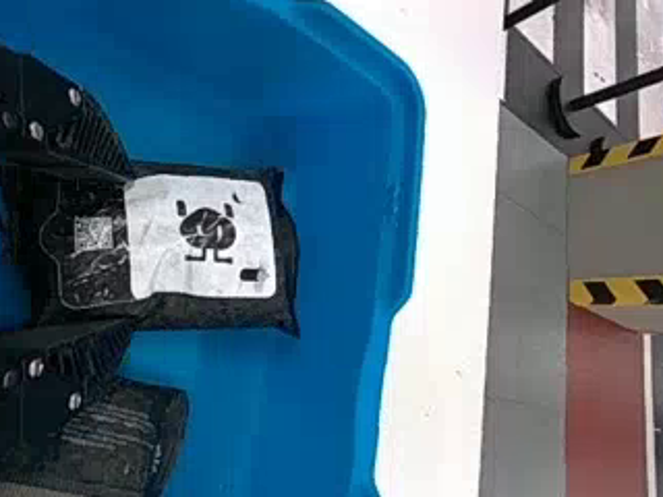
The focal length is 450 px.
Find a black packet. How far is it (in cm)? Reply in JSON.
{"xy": [162, 253], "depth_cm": 19.7}
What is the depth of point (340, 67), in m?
0.216
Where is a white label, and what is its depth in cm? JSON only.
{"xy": [199, 220], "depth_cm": 20.7}
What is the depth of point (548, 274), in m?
1.933
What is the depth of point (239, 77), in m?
0.227
